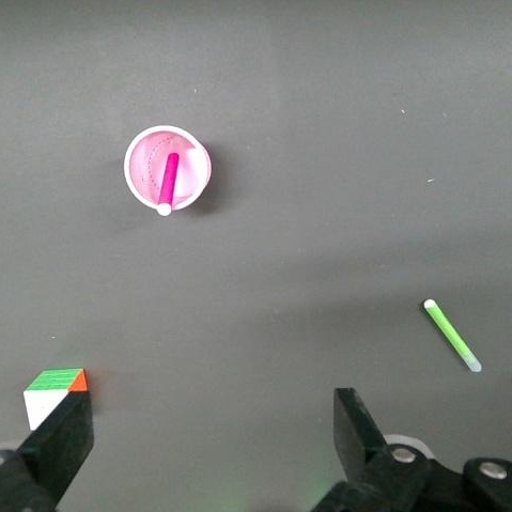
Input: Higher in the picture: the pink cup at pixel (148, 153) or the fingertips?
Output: the pink cup at pixel (148, 153)
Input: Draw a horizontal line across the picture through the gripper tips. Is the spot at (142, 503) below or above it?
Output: below
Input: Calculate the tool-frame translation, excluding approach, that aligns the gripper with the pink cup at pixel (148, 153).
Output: 102 mm left; 161 mm up
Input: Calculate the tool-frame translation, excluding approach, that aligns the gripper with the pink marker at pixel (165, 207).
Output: 70 mm left; 93 mm up
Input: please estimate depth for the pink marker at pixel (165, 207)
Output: around 439 mm
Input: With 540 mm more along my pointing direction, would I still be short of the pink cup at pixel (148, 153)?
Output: no
